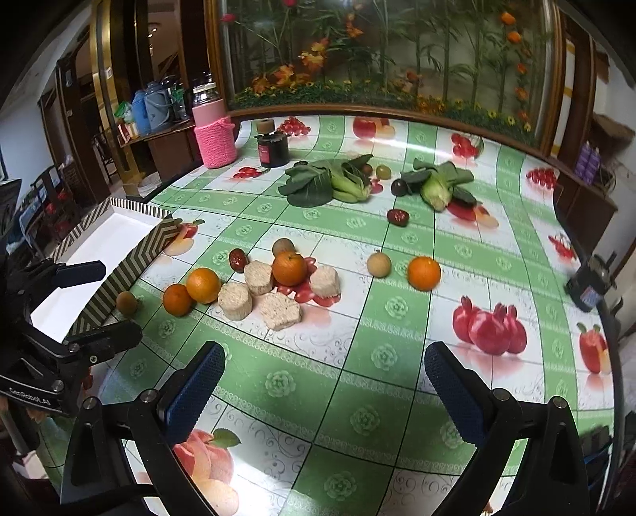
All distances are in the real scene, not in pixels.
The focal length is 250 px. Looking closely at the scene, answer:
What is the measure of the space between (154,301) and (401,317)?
252 millimetres

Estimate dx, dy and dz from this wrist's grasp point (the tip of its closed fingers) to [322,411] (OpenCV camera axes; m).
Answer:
(-0.003, 0.060, 0.022)

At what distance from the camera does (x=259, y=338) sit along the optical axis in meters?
0.19

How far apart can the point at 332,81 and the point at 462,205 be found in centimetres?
110.4

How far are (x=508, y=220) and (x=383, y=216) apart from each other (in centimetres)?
22.1

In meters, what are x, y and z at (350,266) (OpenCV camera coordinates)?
(0.026, -0.007, 0.242)

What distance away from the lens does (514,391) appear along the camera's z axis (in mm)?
143

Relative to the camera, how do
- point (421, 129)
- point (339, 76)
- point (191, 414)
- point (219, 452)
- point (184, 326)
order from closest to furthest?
point (191, 414)
point (219, 452)
point (184, 326)
point (421, 129)
point (339, 76)

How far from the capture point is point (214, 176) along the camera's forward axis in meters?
0.42

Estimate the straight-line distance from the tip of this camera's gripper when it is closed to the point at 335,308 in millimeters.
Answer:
81

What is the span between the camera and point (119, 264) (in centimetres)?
20.7

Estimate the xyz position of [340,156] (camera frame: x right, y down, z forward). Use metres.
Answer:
(0.032, -0.233, 0.446)

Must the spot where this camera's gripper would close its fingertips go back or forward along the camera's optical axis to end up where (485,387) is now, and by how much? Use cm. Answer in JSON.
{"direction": "back", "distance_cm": 6.3}

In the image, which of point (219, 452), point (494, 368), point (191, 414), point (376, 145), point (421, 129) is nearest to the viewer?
point (191, 414)

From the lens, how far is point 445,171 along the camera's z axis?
318mm

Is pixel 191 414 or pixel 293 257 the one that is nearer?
pixel 191 414

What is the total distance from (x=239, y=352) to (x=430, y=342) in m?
0.16

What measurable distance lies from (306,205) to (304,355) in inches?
8.11

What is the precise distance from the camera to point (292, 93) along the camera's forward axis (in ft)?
3.32

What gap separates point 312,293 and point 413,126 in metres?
0.41

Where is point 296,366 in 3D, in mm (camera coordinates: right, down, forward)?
(-21, 71, 175)

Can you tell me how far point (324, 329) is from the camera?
0.644 feet

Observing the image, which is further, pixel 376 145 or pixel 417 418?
pixel 376 145

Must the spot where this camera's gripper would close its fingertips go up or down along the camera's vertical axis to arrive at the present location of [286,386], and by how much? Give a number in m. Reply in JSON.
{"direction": "down", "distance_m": 0.046}

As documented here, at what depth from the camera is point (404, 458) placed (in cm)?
12.4

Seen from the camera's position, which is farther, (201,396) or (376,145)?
(376,145)

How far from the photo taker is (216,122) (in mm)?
375
